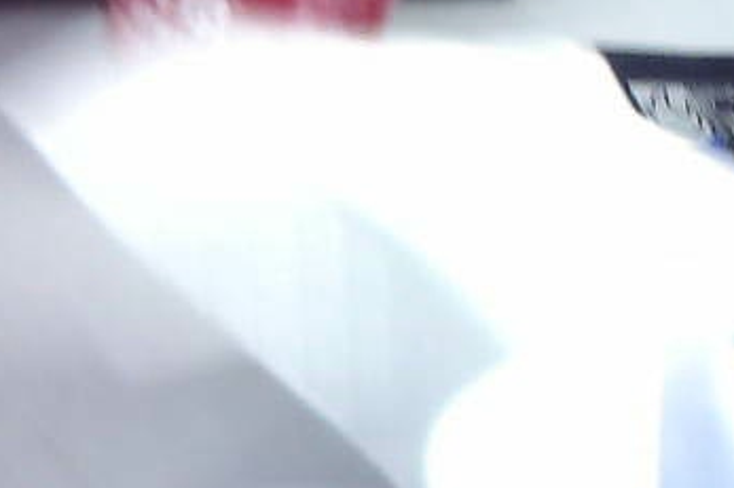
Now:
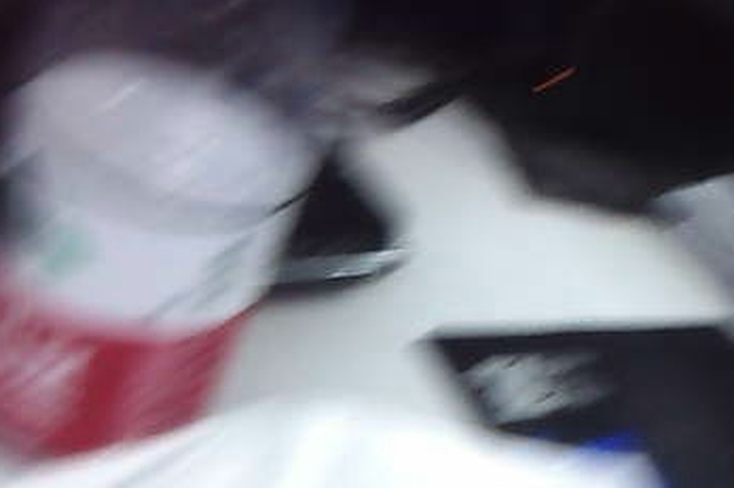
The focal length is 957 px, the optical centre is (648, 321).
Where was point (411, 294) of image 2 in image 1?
[562, 4]
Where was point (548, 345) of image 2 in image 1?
[707, 75]
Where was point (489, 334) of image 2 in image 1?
[648, 53]
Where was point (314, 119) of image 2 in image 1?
out of view
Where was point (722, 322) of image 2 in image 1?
out of view
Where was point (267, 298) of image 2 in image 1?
out of view
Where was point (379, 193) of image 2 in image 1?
out of view
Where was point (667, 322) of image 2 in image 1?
out of view
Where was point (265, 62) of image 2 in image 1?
out of view
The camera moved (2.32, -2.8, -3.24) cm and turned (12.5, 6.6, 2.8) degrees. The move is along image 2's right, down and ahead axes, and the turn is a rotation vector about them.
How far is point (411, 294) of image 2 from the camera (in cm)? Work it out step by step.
In image 1: (562, 4)
Lens distortion: small
Without the rotation = (562, 4) rotated by (-12.5, -6.6, -2.8) degrees = (445, 227)
Shift in y = 227 - 294 = -67 px
Pixels from centre = 227 - 321 = -94 px
Depth = (focal length × move down - pixels from centre × move ahead) / shift = (957 × (-2.8) - (-94) × (-3.24)) / (-67) = (-2679.6 - 304.56) / (-67) = -2984.16 / (-67) = 44.5 cm
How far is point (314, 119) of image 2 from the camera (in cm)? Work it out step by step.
In image 1: out of view, so can't triangulate
Estimated depth ≈ 22.8 cm
